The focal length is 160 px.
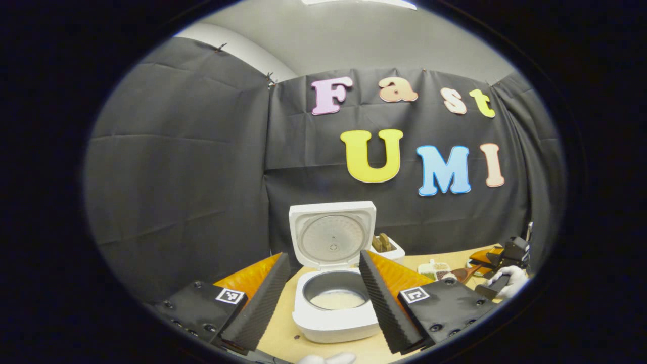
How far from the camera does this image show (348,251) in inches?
19.76

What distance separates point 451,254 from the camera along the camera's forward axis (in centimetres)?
62.5

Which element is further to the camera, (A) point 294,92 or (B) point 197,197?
(A) point 294,92

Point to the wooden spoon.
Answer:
[462,274]

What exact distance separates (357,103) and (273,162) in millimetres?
716

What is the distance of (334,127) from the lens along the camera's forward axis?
94.8 cm

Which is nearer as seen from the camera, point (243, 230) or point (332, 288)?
point (332, 288)

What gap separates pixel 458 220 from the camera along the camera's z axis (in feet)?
2.384

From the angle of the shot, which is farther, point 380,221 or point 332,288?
point 380,221

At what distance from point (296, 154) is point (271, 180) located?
0.842 feet

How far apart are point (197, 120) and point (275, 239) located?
0.988 meters

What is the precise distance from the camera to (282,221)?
1.036 meters

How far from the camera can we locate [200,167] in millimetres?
601

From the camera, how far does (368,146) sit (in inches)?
35.03

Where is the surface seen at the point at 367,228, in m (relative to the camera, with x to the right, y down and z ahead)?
(0.134, 0.157, 0.471)

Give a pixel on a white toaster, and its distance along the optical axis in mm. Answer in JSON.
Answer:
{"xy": [386, 248], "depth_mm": 603}

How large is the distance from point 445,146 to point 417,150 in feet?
0.660

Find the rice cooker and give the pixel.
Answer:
[335, 308]

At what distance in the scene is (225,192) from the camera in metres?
0.745

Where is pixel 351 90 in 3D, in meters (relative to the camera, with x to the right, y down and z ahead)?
(0.180, -0.729, 0.919)
